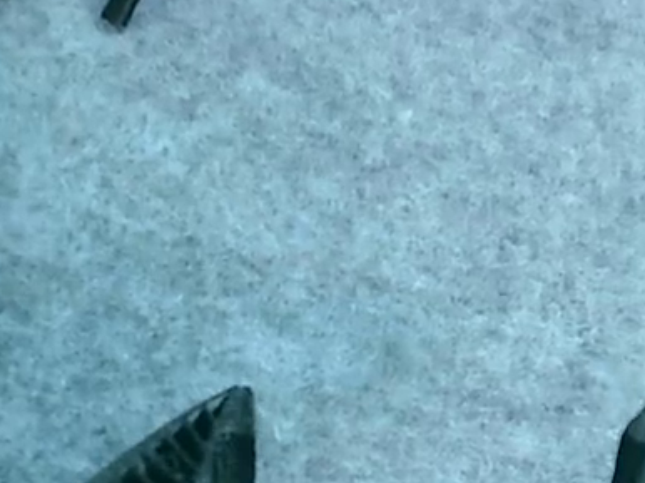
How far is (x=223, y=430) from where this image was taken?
0.109 metres

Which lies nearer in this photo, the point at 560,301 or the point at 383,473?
the point at 383,473

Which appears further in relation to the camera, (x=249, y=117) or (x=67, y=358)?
(x=249, y=117)

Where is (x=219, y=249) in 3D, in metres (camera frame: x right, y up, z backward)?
(-0.021, -0.002, -0.152)

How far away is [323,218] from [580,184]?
0.065 metres

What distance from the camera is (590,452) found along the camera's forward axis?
0.536 ft

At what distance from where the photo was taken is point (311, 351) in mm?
152

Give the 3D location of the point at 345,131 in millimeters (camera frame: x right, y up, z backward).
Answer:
(5, 24, -167)

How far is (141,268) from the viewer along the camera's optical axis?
14.7cm

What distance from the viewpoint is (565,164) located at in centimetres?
18.1

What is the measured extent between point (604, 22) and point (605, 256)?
0.206 ft

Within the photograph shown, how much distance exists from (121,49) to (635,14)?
0.132m

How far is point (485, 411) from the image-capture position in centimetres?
15.9

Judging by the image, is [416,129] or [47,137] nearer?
[47,137]

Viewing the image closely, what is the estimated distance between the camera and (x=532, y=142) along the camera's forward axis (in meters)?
0.180

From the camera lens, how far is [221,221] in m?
0.154

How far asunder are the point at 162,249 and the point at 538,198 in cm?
8.7

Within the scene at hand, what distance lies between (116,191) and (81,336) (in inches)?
1.17

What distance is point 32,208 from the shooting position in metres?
0.144

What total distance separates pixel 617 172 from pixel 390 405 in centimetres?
8.2

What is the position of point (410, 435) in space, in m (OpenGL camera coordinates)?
(0.018, -0.040, -0.153)
